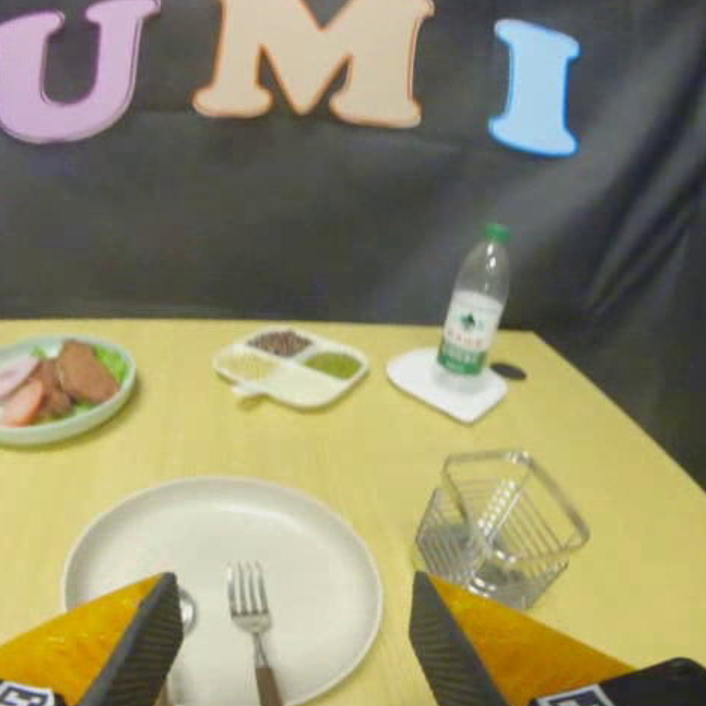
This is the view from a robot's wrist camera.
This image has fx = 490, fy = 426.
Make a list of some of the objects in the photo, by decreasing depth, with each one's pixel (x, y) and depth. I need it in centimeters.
colorful letter: [534, 119], 69.4 cm
white divided dish: [418, 373], 65.5 cm
white divided dish: [253, 371], 56.9 cm
plastic water bottle: [481, 287], 55.5 cm
sliced meat: [80, 371], 46.8 cm
metal wire basket: [497, 526], 35.5 cm

